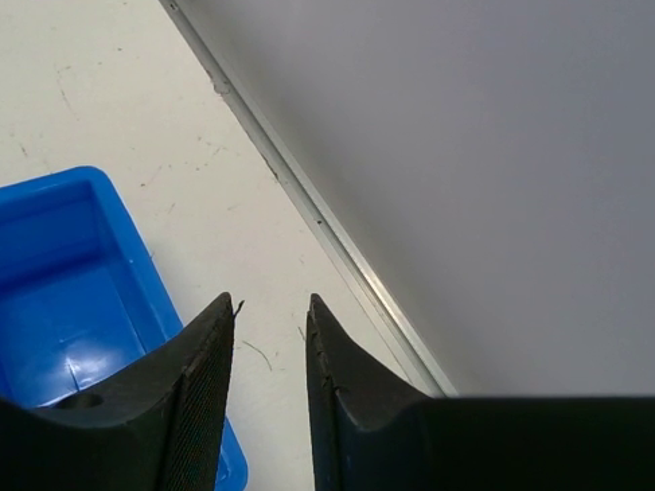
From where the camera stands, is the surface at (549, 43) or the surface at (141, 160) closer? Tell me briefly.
The surface at (549, 43) is nearer the lens.
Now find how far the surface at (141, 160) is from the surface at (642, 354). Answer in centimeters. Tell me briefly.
I'd say 36.2cm.
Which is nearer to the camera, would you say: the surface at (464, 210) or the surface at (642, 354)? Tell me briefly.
Looks like the surface at (642, 354).
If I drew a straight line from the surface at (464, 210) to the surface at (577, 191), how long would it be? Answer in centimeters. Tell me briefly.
approx 8.2cm
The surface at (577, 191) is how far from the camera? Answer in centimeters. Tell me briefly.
The camera is 29.9cm from the surface at (577, 191).
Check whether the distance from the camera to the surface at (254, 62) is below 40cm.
No
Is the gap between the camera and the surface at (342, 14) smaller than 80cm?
Yes
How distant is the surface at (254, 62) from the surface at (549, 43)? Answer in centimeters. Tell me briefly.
Approximately 30.4cm.
